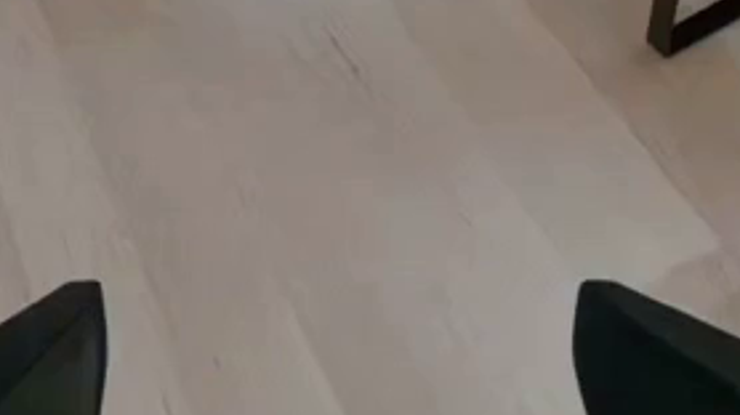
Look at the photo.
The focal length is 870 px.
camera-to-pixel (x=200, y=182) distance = 351 millimetres
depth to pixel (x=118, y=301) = 335 millimetres
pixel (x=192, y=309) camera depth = 329 millimetres
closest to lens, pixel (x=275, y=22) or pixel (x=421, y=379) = pixel (x=421, y=379)
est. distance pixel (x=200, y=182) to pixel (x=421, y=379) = 120 millimetres
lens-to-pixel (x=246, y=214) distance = 341 millimetres
